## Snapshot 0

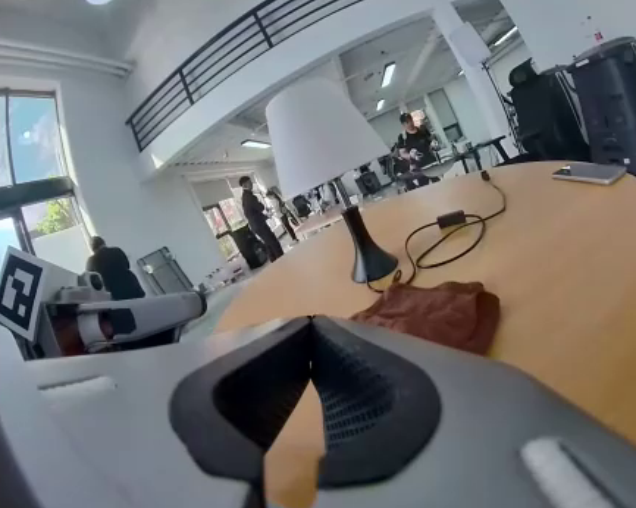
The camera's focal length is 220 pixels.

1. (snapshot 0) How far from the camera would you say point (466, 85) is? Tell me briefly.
I'd say 4175mm.
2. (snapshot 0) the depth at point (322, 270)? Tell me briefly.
Its depth is about 561mm.
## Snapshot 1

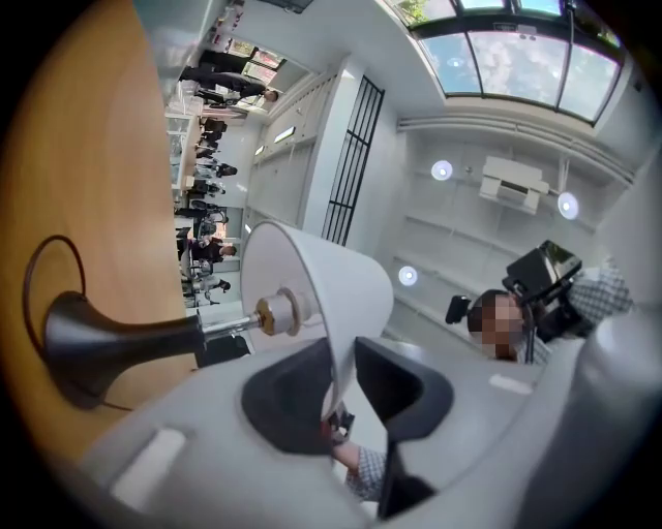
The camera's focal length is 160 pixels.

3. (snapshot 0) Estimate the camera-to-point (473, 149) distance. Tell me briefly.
Close to 2068mm.
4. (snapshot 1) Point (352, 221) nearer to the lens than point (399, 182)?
Yep.
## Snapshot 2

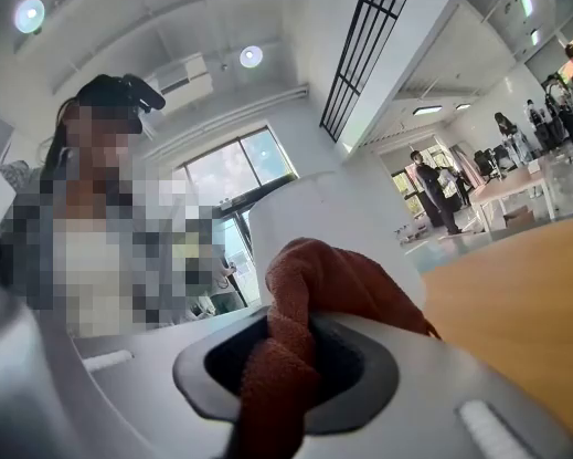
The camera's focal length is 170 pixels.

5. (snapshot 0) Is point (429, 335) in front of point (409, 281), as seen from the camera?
Yep.
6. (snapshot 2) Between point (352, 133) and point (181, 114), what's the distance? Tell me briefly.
My estimate is 4754mm.
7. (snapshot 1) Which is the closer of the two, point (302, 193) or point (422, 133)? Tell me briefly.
I'd say point (302, 193).
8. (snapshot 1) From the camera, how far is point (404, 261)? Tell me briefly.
The camera is 5272mm from point (404, 261).
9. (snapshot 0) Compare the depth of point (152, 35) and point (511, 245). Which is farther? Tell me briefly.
Point (152, 35) is the farther one.
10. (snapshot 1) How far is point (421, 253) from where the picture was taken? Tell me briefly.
Approximately 4856mm.
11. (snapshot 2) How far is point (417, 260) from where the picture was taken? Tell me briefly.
Its depth is about 2198mm.
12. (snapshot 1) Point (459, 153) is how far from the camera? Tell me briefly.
Estimated at 3269mm.
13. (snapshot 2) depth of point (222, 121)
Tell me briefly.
3837mm from the camera.
